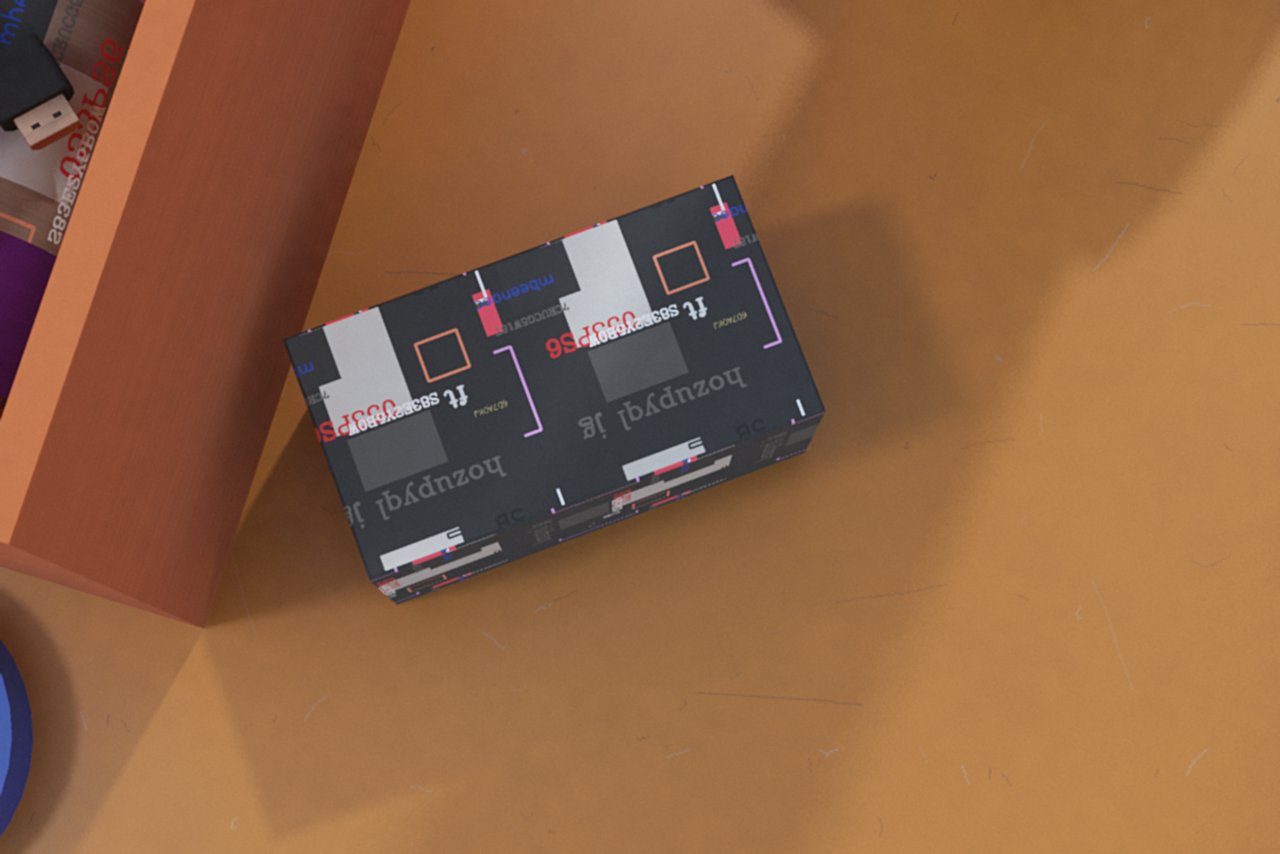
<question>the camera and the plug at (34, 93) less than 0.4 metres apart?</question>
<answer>No.</answer>
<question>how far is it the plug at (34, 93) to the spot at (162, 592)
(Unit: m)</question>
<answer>0.132 metres.</answer>
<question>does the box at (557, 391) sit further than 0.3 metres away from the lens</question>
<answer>Yes.</answer>
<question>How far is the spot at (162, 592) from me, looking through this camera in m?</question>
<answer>0.619 metres.</answer>
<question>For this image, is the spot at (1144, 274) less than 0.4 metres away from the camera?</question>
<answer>No.</answer>
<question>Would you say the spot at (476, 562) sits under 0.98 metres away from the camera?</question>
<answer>Yes.</answer>
